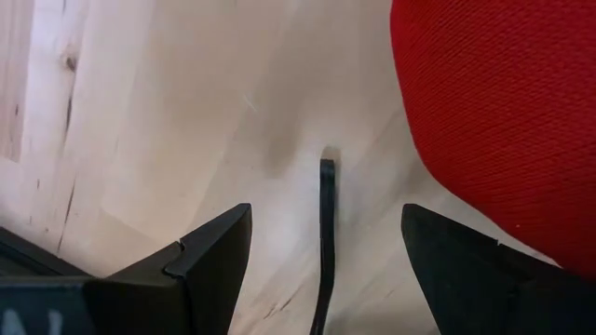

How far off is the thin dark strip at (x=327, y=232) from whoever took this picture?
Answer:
The depth at the thin dark strip at (x=327, y=232) is 12.8 centimetres.
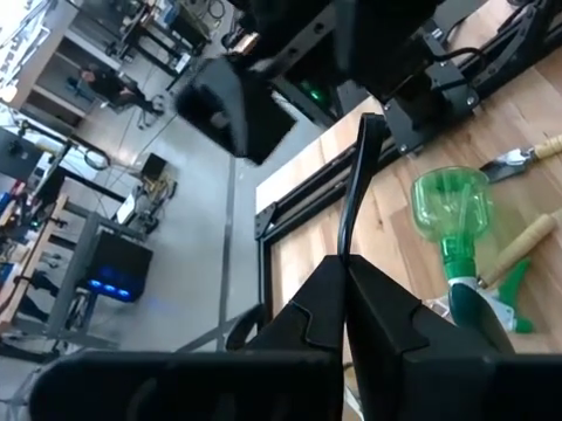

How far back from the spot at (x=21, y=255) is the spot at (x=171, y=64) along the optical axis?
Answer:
Along the viewing axis, the spot at (x=171, y=64) lies beyond the spot at (x=21, y=255) by 243.3 centimetres.
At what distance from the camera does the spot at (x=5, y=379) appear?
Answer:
The estimated depth of the spot at (x=5, y=379) from the camera is 408.0 centimetres.
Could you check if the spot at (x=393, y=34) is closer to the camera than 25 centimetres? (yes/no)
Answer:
yes
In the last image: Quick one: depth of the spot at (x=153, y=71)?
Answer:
Relative to the camera, the spot at (x=153, y=71) sits at a depth of 583.3 centimetres.
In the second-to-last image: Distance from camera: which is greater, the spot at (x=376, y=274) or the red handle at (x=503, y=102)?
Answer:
Of the spot at (x=376, y=274) and the red handle at (x=503, y=102), the more remote from the camera is the spot at (x=376, y=274).
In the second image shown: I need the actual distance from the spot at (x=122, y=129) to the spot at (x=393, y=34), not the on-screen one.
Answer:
From the spot at (x=122, y=129) to the spot at (x=393, y=34) it is 620.8 centimetres.
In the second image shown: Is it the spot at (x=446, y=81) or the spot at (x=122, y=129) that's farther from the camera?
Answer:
Looking at the spot at (x=446, y=81) and the spot at (x=122, y=129), the one further back is the spot at (x=122, y=129).
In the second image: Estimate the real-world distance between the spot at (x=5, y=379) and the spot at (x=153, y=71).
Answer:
The segment joining the spot at (x=5, y=379) and the spot at (x=153, y=71) has a length of 429.8 centimetres.
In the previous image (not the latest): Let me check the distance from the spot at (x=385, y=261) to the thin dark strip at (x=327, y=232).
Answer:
The distance from the spot at (x=385, y=261) to the thin dark strip at (x=327, y=232) is 2.9 centimetres.
